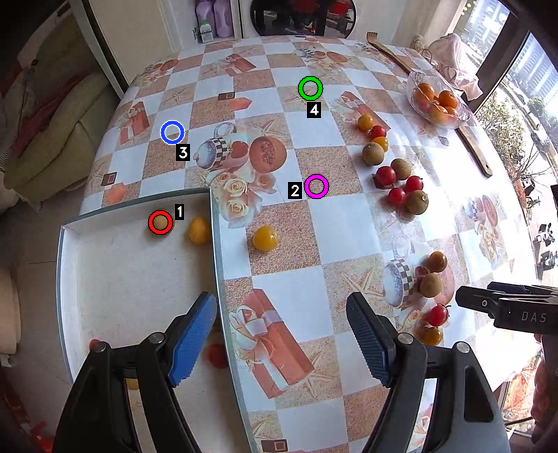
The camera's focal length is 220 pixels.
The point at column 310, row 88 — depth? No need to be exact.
0.27 metres.

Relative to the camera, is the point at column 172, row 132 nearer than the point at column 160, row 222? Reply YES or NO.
NO.

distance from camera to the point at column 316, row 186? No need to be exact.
0.22 metres.

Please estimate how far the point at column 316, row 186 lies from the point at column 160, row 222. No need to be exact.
0.16 metres.

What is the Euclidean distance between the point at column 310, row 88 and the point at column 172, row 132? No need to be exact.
0.21 metres.

